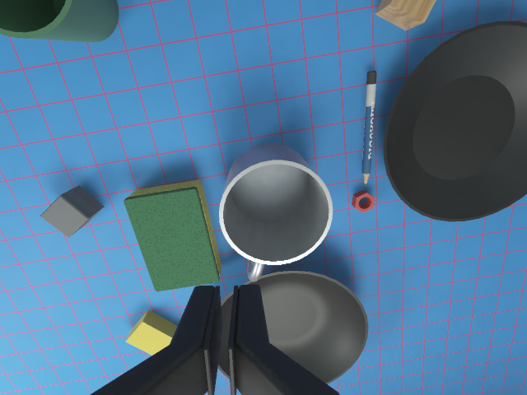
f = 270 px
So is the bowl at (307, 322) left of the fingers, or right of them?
right
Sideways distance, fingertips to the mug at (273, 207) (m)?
0.029 right
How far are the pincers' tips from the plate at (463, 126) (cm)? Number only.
28.5
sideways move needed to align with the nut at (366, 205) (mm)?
126 right
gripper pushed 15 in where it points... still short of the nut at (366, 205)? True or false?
false
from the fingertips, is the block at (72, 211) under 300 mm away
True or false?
true
